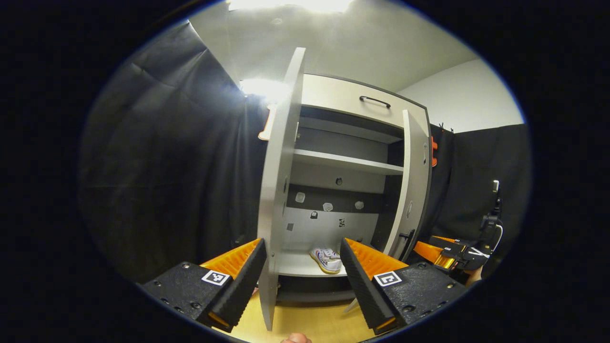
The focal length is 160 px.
(1) what depth is point (269,192) at
I need it in cm.
Solution: 14.6 centimetres.
(2) What is the Euclidean distance between the bottom shelf seen at (293,264) and the pale shoe seen at (328,259)? I need it in cm.
Solution: 14.1 centimetres.
(3) Distance of the bottom shelf seen at (293,264) from the lens? I need it in cm.
Solution: 51.2 centimetres.
(4) Camera-to-pale shoe seen at (328,259) range? I need it in cm.
Solution: 49.5 centimetres.
(5) Depth check: is point (223,206) in front of point (328,113) from the camera's point of view? (yes/no)
Solution: No.
(6) the depth at point (295,203)? I need it in cm.
Solution: 71.4 centimetres.
(7) 55 centimetres: is point (298,247) farther than that from the camera? (yes/no)
Solution: Yes.
(8) I'd like the distance from the camera to point (222,214). I need it in cm.
Solution: 94.5 centimetres.
